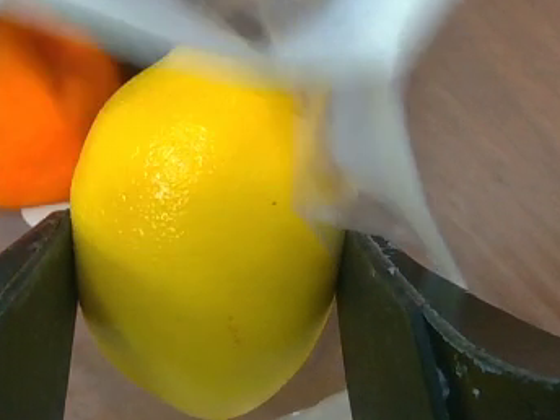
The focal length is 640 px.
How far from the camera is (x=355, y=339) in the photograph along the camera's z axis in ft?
0.408

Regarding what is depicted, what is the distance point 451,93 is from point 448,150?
0.022 metres

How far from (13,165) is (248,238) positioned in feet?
0.405

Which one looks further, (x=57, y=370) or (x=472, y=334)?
(x=57, y=370)

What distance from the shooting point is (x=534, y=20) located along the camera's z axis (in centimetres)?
24.4

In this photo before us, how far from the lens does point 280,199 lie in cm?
12.5

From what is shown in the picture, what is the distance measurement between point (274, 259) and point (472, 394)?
59 millimetres

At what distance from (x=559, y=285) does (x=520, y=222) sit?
2.6cm

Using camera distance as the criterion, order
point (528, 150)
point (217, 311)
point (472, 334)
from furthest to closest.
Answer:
1. point (528, 150)
2. point (217, 311)
3. point (472, 334)

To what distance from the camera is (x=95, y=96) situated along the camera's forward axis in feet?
0.709

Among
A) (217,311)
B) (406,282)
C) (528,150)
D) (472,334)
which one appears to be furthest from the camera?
(528,150)

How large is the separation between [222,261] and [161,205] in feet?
0.051

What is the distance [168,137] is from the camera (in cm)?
12.2

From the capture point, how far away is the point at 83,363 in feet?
0.868

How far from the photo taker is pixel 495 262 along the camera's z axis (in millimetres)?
247

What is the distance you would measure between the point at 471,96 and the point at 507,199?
4.0 centimetres

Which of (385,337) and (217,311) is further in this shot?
(217,311)

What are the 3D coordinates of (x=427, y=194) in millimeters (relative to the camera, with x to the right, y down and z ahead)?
(55, -6, 250)

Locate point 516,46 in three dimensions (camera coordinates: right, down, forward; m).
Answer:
(0.089, -0.062, 0.245)

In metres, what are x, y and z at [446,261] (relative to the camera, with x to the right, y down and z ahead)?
(0.061, 0.018, 0.247)

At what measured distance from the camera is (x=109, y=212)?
0.402 ft

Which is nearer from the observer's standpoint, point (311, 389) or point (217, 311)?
point (217, 311)

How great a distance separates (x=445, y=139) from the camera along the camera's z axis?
0.248 meters
